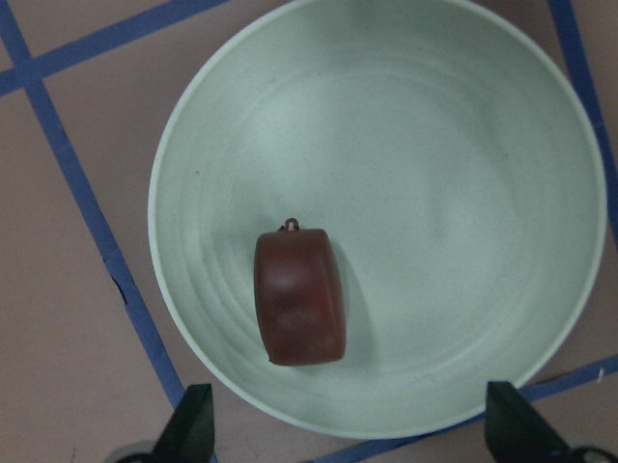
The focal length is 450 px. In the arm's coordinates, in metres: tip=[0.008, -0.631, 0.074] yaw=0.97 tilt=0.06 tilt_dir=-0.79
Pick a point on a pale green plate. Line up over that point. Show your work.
Pale green plate: pixel (404, 125)
Spot straight below the gripper: (341, 355)
Error right in the image: about 0.031 m
Error up in the image: about 0.098 m
Image right, in the arm's axes = (cos(yaw), sin(yaw)) = (cos(0.97), sin(0.97)) = (0.565, 0.825)
Image up, in the arm's axes = (-sin(yaw), cos(yaw)) = (-0.825, 0.565)
Move = error right * image right + error up * image up = 0.031 * (0.565, 0.825) + 0.098 * (-0.825, 0.565) = (-0.063, 0.081) m
New position = tip + move = (0.008, -0.631) + (-0.063, 0.081) = (-0.055, -0.550) m
Distance to move = sqrt((-0.063)^2 + 0.081^2) = 0.103 m
Lined up before moving (within 0.02 m)? 0.103 >= 0.02, so no
